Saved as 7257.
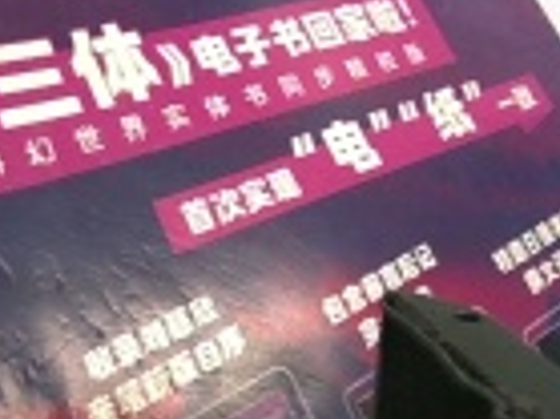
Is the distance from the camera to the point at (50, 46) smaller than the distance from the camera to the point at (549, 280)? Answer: yes
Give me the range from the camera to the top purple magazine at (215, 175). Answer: 6.2 inches
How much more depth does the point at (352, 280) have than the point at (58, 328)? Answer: 1.5 inches
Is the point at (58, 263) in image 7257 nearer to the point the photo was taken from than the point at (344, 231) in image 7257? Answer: yes
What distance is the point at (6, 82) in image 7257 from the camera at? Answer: 5.6 inches
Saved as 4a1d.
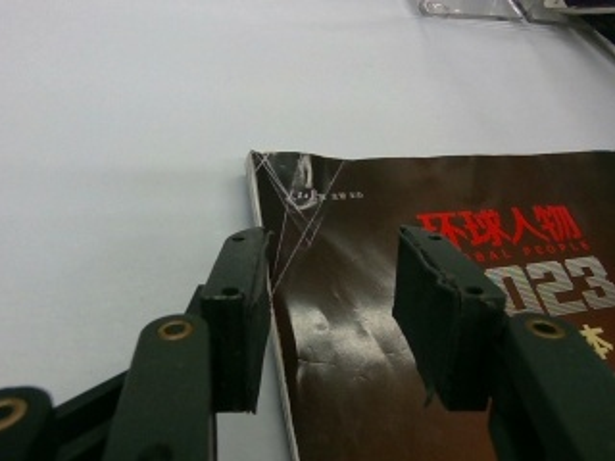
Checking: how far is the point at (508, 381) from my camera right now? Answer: 2.7 inches
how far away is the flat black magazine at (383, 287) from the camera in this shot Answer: 6.0 inches
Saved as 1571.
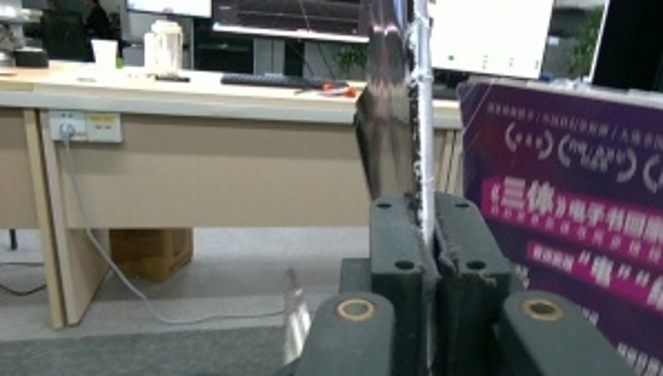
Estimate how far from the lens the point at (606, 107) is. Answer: 8.1 inches
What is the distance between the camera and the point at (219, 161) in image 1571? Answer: 56.9 inches
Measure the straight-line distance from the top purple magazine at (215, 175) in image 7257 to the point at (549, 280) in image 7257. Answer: 3.1 inches
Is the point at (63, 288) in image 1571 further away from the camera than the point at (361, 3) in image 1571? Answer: no
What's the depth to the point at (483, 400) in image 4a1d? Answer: 3.0 inches
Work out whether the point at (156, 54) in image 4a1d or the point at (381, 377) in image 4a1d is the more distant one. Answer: the point at (156, 54) in image 4a1d
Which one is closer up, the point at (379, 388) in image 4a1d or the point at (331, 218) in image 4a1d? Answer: the point at (379, 388) in image 4a1d
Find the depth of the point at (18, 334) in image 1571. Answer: 59.0 inches
